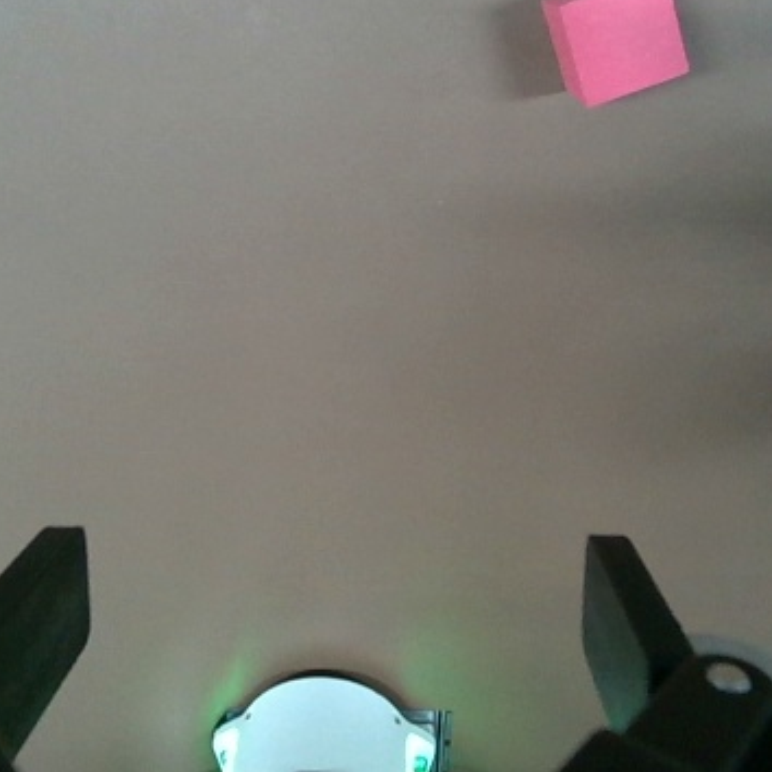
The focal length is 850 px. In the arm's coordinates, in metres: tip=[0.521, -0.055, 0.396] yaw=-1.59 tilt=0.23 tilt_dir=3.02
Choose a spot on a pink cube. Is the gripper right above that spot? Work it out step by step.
Pink cube: at (613, 25)
Going straight down, the gripper lands at: (388, 161)
Gap right in the picture ≈ 0.125 m
Gap up in the picture ≈ 0.087 m
Picture right, in the arm's axes = (cos(yaw), sin(yaw)) = (cos(-1.59), sin(-1.59)) = (-0.019, -1.000)
Picture up, in the arm's axes = (-sin(yaw), cos(yaw)) = (1.000, -0.019)
Move = gap right · picture right + gap up · picture up = 0.125 · (-0.019, -1.000) + 0.087 · (1.000, -0.019) = (0.085, -0.127) m
Goal = tip + move = (0.521, -0.055) + (0.085, -0.127) = (0.606, -0.182) m
Length of the move = √(0.085² + (-0.127)²) = 0.153 m
Lined up (within 0.02 m)? 0.153 ≥ 0.02, so no
